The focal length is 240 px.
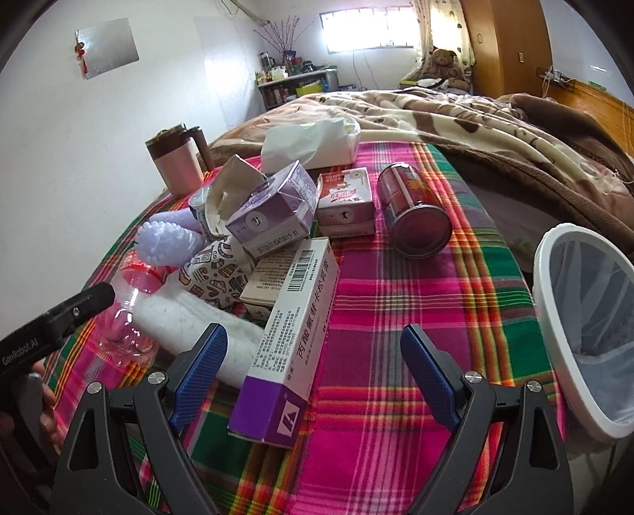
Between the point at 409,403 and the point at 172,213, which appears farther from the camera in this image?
the point at 172,213

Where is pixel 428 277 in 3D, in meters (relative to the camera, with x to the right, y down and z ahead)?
(0.090, 0.011, 0.171)

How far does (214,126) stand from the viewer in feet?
5.032

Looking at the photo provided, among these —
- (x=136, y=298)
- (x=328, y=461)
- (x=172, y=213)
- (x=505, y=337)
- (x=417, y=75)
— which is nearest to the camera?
(x=328, y=461)

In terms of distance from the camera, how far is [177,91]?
1125mm

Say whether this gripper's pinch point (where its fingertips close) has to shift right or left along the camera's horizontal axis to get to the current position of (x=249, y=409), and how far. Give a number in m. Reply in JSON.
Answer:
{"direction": "left", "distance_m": 0.029}

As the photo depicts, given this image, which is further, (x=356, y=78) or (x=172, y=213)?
(x=356, y=78)

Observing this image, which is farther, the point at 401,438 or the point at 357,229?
the point at 357,229

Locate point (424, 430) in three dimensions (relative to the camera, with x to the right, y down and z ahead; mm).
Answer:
(61, 89, 97)

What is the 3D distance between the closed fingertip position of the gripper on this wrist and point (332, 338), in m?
0.031

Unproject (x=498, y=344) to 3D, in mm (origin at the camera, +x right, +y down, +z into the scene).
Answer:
(122, 53, 118)

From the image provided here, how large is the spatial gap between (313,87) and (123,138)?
1692 mm

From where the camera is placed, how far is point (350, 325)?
0.520ft

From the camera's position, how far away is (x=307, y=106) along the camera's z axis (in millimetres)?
1042

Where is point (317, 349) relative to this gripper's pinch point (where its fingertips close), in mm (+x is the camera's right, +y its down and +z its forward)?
(3, 15, 12)

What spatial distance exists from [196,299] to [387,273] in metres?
0.141

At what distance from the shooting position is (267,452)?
0.106 meters

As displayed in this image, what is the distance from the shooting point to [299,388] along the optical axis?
0.385 ft

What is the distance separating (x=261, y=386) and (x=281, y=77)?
2523 mm

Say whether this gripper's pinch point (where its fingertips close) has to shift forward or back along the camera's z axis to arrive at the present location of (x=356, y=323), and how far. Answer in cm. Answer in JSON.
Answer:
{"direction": "forward", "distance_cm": 3.0}

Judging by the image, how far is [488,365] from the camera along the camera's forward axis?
112mm

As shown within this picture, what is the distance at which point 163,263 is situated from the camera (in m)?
0.157

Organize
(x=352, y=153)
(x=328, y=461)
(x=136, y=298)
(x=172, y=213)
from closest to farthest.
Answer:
(x=328, y=461) → (x=136, y=298) → (x=172, y=213) → (x=352, y=153)

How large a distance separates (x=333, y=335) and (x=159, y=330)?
0.372 feet

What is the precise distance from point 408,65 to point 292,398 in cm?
277.4

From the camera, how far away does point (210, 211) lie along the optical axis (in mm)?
199

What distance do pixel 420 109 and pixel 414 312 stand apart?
88.3 cm
